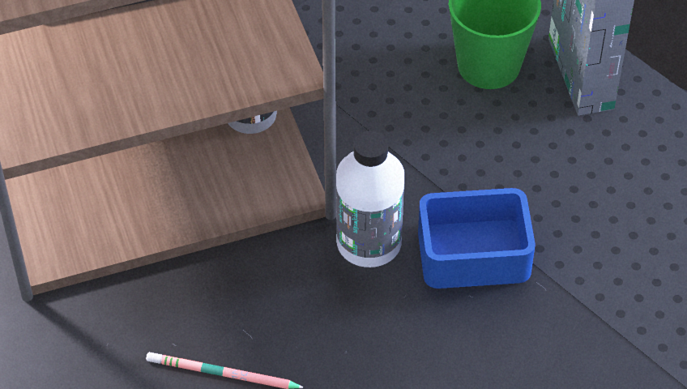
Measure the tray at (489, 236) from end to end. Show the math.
Physical size ~ 10.2 cm
Endpoints: (419, 241), (532, 234)
Size in pixels = sqrt((532 - 419)**2 + (241 - 234)**2) = 113 px
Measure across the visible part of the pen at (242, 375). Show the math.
Physical size ~ 14.1 cm
Endpoints: (146, 356), (302, 387)
Size in pixels = sqrt((302 - 146)**2 + (387 - 356)**2) = 159 px
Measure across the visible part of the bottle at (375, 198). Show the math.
Physical size ~ 5.9 cm
Endpoints: (336, 198), (403, 198)
Size in pixels = 403 - 336 = 67 px
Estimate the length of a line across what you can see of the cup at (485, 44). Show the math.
Physical size ~ 7.1 cm
Endpoints: (454, 44), (528, 44)
Size in pixels = 528 - 454 = 74 px
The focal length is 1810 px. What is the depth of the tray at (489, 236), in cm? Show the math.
Depth = focal length * physical size / size in pixels = 1810 * 10.2 / 113 = 163.4 cm
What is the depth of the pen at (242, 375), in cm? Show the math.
Depth = focal length * physical size / size in pixels = 1810 * 14.1 / 159 = 160.5 cm
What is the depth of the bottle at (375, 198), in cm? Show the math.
Depth = focal length * physical size / size in pixels = 1810 * 5.9 / 67 = 159.4 cm
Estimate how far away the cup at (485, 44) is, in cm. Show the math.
Depth = focal length * physical size / size in pixels = 1810 * 7.1 / 74 = 173.7 cm
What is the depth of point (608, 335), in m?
1.617
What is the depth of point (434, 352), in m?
1.605
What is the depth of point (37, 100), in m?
1.543
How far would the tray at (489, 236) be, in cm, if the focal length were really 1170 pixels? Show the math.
Depth = focal length * physical size / size in pixels = 1170 * 10.2 / 113 = 105.6 cm
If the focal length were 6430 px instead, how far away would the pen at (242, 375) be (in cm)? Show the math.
Depth = focal length * physical size / size in pixels = 6430 * 14.1 / 159 = 570.2 cm
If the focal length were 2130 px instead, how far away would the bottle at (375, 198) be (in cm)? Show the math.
Depth = focal length * physical size / size in pixels = 2130 * 5.9 / 67 = 187.6 cm
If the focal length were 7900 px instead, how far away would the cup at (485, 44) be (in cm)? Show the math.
Depth = focal length * physical size / size in pixels = 7900 * 7.1 / 74 = 758.0 cm
